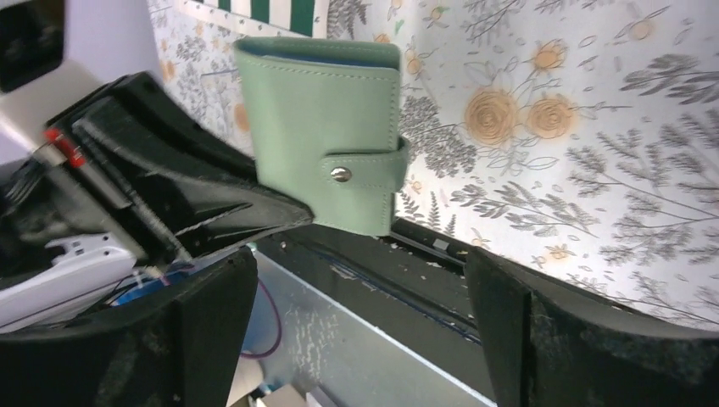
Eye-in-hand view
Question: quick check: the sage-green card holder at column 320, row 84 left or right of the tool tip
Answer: Left.

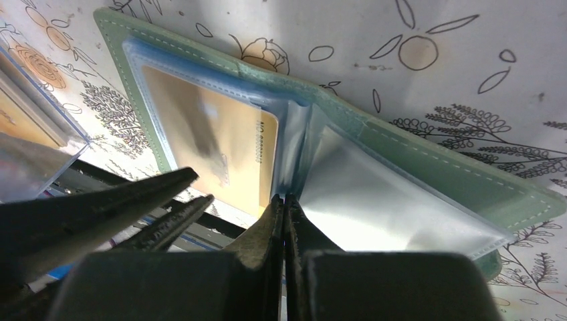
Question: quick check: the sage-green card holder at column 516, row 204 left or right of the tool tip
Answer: Right.

